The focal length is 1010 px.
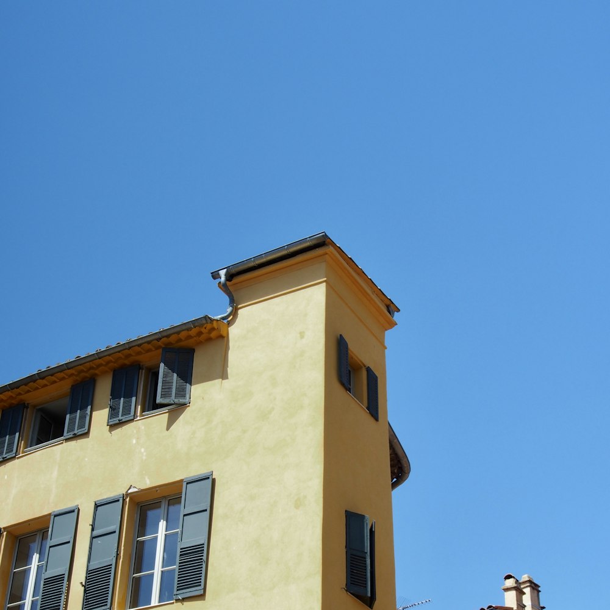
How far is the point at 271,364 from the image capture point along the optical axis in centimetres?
1547

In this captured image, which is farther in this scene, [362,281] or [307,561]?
[362,281]

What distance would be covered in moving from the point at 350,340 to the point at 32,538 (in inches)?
242

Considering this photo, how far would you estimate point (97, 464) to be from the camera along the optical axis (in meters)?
16.1

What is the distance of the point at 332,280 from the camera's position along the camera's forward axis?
16.2m

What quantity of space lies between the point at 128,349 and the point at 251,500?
386 centimetres

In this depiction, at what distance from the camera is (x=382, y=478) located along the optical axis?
1592 cm

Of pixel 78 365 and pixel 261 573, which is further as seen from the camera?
pixel 78 365

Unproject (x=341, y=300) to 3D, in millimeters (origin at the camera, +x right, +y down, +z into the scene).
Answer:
(599, -74, 16344)

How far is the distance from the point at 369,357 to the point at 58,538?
5805 mm

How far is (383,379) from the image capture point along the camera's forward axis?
17.4 m

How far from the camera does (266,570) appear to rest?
13445mm

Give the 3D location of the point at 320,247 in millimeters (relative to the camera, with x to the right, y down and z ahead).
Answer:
(251, -919, 16234)

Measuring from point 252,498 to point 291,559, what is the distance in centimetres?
124

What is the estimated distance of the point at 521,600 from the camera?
23516mm

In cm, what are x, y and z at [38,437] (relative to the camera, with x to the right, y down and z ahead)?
(-469, 233, 1777)

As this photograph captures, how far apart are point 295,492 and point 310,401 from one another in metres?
1.44

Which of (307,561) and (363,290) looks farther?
(363,290)

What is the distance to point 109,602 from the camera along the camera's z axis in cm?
1441

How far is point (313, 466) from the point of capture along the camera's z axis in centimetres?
1404

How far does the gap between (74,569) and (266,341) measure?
449 cm
